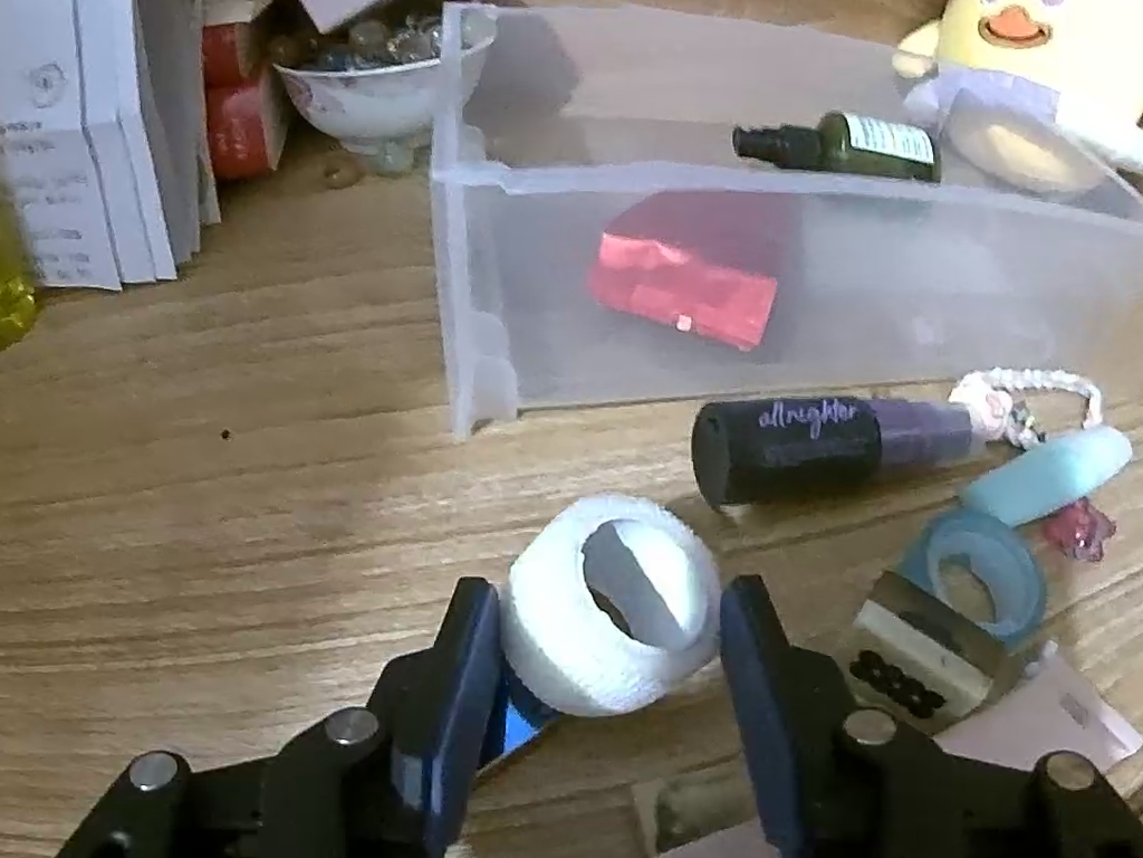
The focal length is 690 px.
closest to lens, the yellow chick plush at (1049, 27) or the white bandage roll: the white bandage roll
the white bandage roll grip opening: 4cm
range the white bandage roll at (627, 551) to the yellow chick plush at (1049, 27): 37cm
